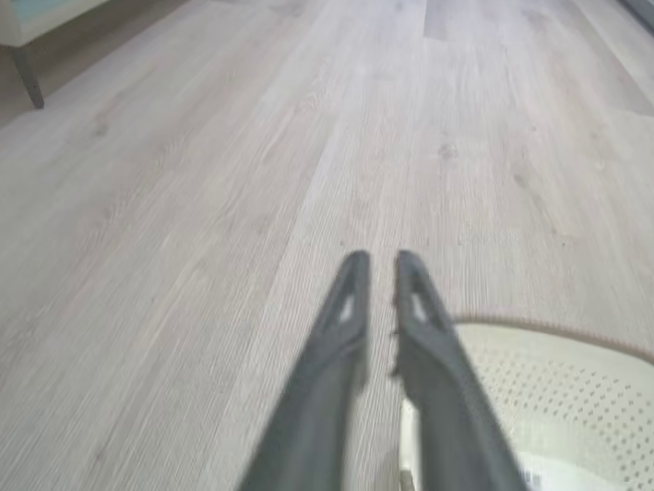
- Is pixel (206, 33) nearer the camera than pixel (469, 304), or is it the reverse?
- Pixel (469, 304).
- Which is nearest the camera out of pixel (299, 89) and pixel (450, 212)?
- Pixel (450, 212).
- How far does pixel (450, 212) sit from pixel (161, 396)? A rough figure will do. Spell it out.
- Twenty-two inches.
- what is distance of pixel (37, 311) to the camera
A rough figure will do. Spell it out.
- Twenty-seven inches.
- is the camera less than 70 inches away from pixel (561, 258)
Answer yes or no.
- Yes.
- How far into the scene is pixel (161, 396), counting from the camera? A rough figure will do. Spell it out.
- Twenty-three inches.
